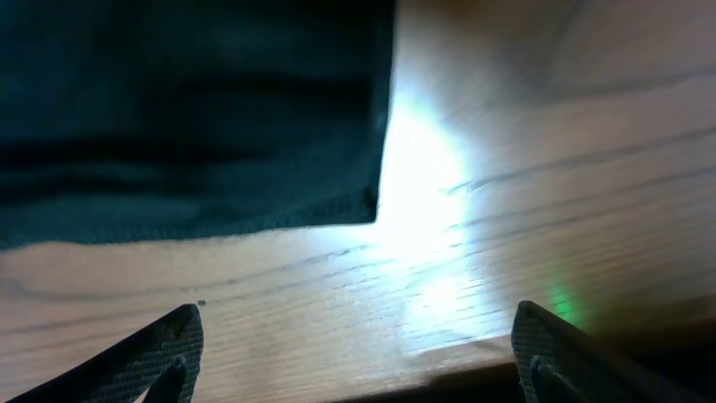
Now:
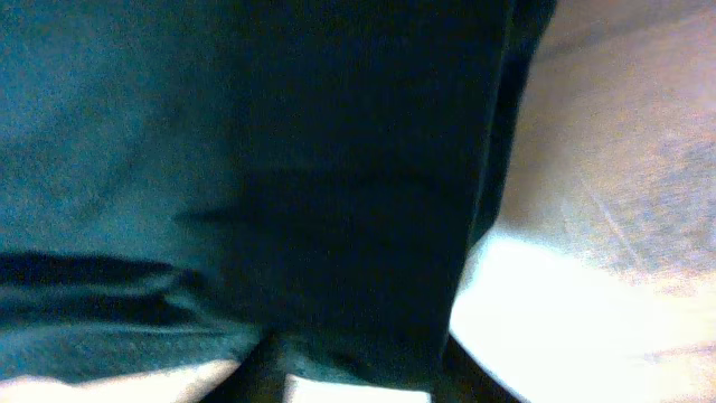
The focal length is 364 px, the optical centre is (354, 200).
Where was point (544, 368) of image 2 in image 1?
[444, 195]
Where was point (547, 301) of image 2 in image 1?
[441, 140]
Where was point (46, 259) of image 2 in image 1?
[43, 141]
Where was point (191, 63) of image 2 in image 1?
out of view
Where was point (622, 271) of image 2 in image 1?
[490, 112]
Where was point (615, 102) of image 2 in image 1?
out of view
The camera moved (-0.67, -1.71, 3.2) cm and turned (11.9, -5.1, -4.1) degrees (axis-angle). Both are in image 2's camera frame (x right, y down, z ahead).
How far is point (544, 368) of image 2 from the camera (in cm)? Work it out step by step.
In image 1: (444, 195)
Lens distortion: small
Without the rotation = (444, 195) rotated by (-11.9, 5.1, 4.1) degrees = (479, 280)
Parallax in y = 280 - 368 = -88 px
Pixels from centre = 280 - 200 = 80 px
Depth = (focal length * move down - pixels from centre * move ahead) / parallax = (364 * (-1.71) - 80 * 3.2) / (-88) = (-622.44 - 256) / (-88) = -878.44 / (-88) = 10.0 cm
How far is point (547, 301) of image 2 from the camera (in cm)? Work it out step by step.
In image 1: (441, 140)
Lens distortion: small
Without the rotation = (441, 140) rotated by (-11.9, 5.1, 4.1) degrees = (476, 223)
Parallax in y = 223 - 301 = -78 px
Pixels from centre = 223 - 200 = 23 px
Depth = (focal length * move down - pixels from centre * move ahead) / parallax = (364 * (-1.71) - 23 * 3.2) / (-78) = (-622.44 - 73.6) / (-78) = -696.04 / (-78) = 8.9 cm
